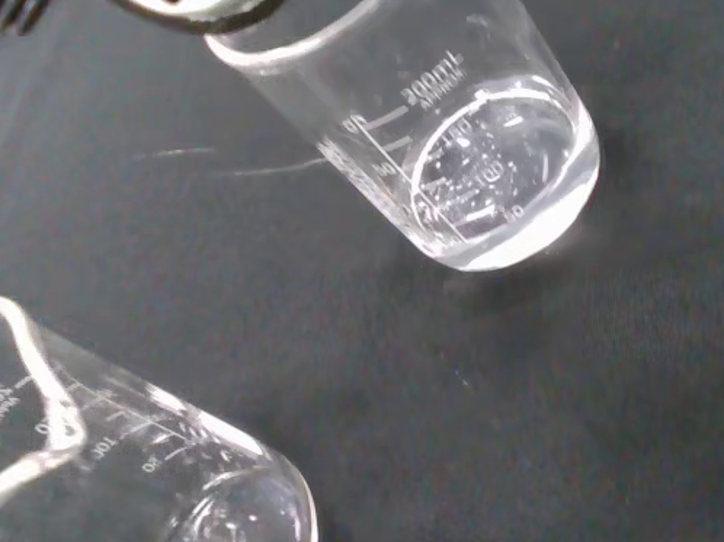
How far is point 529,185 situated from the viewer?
234mm

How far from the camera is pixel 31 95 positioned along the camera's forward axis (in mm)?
525

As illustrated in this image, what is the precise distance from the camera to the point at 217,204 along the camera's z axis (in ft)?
1.163

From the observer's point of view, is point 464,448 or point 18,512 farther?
point 464,448

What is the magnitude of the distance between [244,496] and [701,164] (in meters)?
0.146

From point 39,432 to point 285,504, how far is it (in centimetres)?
6.7

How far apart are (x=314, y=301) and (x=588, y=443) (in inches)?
4.37

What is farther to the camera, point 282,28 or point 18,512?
point 282,28

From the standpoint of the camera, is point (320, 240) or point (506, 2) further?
point (320, 240)

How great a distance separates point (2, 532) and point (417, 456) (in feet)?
0.339

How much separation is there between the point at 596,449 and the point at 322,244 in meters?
0.129

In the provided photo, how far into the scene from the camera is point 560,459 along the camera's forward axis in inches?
8.32

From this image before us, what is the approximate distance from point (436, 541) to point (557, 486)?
0.110 feet

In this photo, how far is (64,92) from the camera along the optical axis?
19.71 inches

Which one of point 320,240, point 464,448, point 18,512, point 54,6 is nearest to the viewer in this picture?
point 18,512

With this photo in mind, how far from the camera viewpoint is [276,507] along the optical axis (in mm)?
232

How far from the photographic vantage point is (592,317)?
8.92 inches

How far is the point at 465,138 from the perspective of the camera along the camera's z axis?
8.59 inches

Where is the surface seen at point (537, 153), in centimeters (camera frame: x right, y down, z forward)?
(4.6, -3.1, 23.1)

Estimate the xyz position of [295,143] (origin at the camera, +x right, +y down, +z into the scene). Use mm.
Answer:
(-26, -50, 346)

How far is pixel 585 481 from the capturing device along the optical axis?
20.5 cm

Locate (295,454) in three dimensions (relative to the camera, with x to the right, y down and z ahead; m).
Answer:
(-0.019, 0.053, 0.262)

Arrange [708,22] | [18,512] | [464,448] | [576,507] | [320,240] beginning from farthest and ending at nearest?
1. [320,240]
2. [708,22]
3. [464,448]
4. [576,507]
5. [18,512]
